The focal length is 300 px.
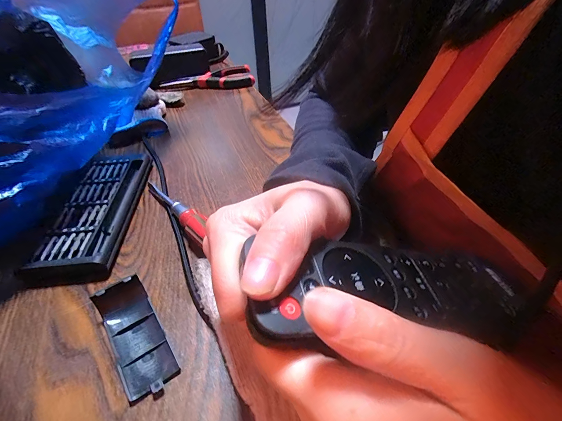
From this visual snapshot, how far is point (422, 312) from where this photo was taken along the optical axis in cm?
12.5

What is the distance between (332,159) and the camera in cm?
17.9

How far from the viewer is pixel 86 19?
37.8 centimetres

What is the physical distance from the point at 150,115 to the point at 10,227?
0.699 ft

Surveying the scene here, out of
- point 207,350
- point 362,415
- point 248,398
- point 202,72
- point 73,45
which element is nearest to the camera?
point 362,415

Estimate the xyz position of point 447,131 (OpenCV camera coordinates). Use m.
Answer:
(0.096, -0.046, 0.170)

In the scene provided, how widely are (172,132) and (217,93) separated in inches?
5.36

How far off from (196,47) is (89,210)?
1.233 feet

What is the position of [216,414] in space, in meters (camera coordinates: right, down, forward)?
(-0.035, 0.109, 0.158)

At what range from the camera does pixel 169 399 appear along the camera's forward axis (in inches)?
6.46

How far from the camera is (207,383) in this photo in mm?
169

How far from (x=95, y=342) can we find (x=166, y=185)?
163mm

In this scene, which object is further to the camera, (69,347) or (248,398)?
(69,347)

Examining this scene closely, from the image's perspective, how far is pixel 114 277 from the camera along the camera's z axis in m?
0.225

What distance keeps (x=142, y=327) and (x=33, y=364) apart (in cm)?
6.4

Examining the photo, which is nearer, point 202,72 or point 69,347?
point 69,347

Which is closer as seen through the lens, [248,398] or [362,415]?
[362,415]

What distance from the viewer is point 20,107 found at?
0.664 feet

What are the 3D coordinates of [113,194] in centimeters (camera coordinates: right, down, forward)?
(-15.7, -1.5, 27.7)

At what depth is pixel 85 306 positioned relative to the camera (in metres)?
0.207

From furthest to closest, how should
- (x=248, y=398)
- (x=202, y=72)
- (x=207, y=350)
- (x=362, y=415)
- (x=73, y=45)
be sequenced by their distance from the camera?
(x=202, y=72) → (x=73, y=45) → (x=207, y=350) → (x=248, y=398) → (x=362, y=415)

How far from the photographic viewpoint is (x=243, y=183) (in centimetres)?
31.4

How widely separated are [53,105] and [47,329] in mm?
162
